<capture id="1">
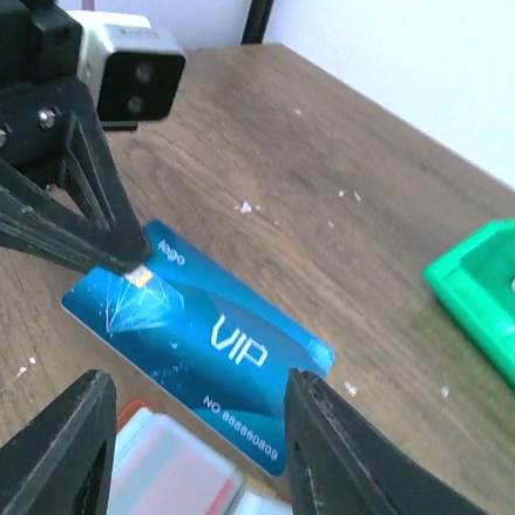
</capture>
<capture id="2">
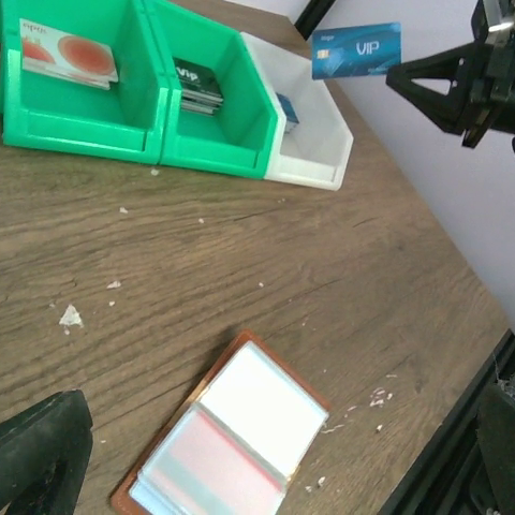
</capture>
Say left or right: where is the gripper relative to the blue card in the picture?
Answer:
left
